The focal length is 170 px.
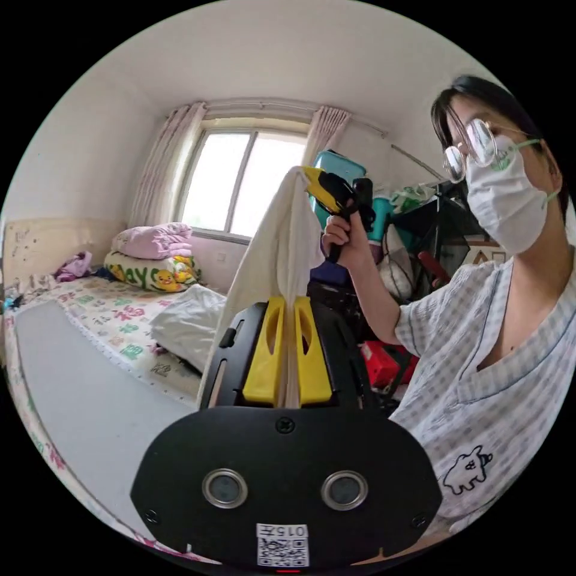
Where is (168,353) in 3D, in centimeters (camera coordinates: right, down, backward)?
(-56.6, 27.5, -63.1)

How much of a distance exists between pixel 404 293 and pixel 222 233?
1.805 m

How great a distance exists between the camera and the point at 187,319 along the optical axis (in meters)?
0.604

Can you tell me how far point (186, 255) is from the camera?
143.0cm

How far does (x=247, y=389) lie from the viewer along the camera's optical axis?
62 millimetres

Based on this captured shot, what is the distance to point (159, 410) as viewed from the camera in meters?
0.350

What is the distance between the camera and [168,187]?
1395 mm

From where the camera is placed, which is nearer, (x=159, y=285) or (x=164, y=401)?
(x=164, y=401)

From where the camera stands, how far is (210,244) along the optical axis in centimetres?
169.0

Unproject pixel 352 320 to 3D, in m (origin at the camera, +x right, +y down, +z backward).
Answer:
(0.473, 0.204, -1.217)

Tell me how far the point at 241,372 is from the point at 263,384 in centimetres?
1.1

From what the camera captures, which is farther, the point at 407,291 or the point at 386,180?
the point at 386,180

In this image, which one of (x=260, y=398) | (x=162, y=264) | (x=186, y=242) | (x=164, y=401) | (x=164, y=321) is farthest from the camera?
(x=186, y=242)

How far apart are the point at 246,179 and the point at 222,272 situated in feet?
3.635

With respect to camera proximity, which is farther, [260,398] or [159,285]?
[159,285]

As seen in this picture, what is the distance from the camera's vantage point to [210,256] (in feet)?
5.629

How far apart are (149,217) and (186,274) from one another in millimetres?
1010

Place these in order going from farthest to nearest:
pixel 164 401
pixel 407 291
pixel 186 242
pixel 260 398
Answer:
pixel 186 242 → pixel 407 291 → pixel 164 401 → pixel 260 398

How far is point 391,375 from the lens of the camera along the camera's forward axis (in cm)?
74.3

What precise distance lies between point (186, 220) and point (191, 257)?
2.177ft

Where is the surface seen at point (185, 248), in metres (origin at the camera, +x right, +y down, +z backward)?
(-1.017, -0.436, -1.411)

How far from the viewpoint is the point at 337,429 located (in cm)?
4.4

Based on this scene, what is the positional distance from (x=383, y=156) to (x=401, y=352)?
1.901 meters
